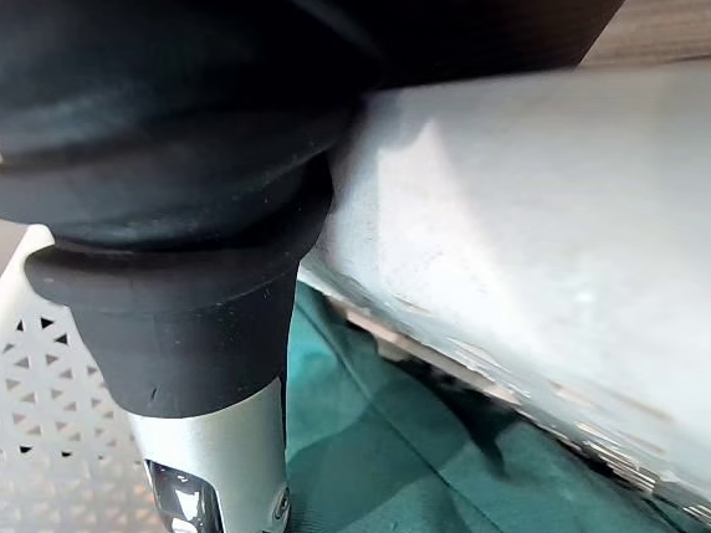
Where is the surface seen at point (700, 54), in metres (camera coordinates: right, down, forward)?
(0.074, -0.045, 0.079)

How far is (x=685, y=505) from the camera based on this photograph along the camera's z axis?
0.095 meters

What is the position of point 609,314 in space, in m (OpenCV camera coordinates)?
(0.028, 0.005, 0.041)

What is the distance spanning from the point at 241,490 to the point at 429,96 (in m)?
0.075

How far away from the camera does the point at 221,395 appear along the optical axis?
0.060 meters

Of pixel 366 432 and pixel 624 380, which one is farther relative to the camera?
pixel 366 432

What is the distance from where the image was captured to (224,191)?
4.6 centimetres

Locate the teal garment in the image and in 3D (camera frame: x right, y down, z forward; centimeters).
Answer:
[397,473], at (1.2, 5.9, 10.6)

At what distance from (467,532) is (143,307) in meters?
0.098

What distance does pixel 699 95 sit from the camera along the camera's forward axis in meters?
0.034

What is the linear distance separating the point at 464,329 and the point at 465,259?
0.013 m

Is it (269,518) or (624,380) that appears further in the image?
(269,518)

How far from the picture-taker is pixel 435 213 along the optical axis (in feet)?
0.174

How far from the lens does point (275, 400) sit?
0.069 metres

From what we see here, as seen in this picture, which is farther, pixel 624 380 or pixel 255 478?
pixel 255 478

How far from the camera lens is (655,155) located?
3.6 cm

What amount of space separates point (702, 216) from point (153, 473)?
0.282 feet

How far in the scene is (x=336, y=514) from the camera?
0.330 feet
